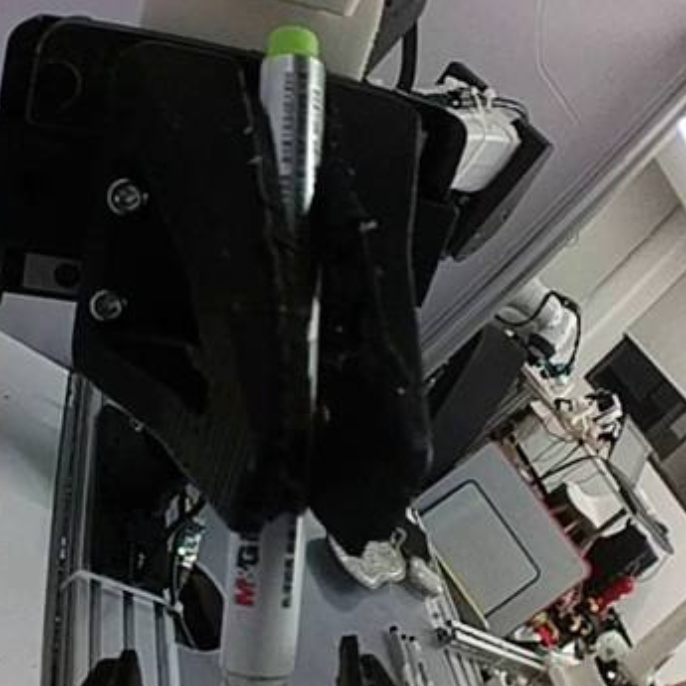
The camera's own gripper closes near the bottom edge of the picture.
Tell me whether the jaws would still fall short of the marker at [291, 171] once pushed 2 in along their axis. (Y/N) N
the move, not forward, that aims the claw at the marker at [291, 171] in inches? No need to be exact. right 0 and up 3
